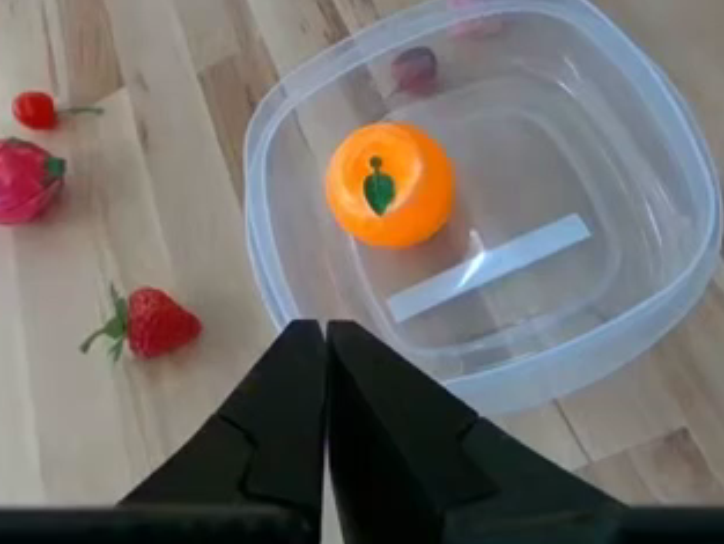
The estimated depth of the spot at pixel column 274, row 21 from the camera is 40.8 cm.
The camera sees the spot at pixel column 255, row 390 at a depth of 8.1 cm.
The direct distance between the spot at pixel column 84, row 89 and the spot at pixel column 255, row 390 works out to 40.1 cm.
